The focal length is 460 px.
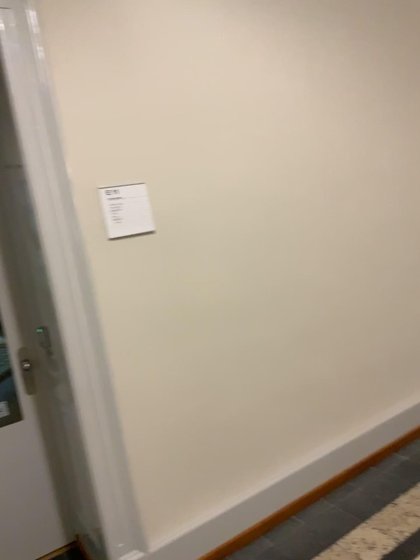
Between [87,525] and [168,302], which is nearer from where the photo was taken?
[168,302]

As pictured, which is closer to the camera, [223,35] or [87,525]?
[223,35]

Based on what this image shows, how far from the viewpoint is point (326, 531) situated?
2170mm

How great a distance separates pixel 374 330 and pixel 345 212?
0.72m

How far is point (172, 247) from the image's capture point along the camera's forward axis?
2061 mm

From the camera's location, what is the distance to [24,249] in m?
2.28

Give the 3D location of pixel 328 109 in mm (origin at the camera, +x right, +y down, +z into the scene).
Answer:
(656, -905, 2555)

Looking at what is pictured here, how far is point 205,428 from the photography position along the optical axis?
2.14 meters

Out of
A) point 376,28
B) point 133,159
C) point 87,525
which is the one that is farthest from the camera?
point 376,28

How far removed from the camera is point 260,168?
2312 mm

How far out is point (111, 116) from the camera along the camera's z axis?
192cm

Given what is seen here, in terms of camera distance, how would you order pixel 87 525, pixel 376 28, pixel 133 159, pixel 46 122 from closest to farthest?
1. pixel 46 122
2. pixel 133 159
3. pixel 87 525
4. pixel 376 28

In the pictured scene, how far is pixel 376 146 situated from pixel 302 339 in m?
1.25

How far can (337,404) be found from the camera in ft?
8.42

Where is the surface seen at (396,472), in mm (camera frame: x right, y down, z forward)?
(1020, 1083, 2533)

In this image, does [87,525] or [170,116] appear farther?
[87,525]

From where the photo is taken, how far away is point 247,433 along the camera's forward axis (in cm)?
226

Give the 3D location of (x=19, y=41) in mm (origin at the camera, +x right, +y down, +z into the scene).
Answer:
(-710, -872, 1743)

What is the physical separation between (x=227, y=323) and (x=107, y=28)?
4.51 ft

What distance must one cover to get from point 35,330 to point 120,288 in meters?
0.69

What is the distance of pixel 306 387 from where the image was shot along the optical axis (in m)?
2.45

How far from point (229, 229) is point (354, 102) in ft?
3.78

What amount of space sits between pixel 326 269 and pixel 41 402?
166 centimetres
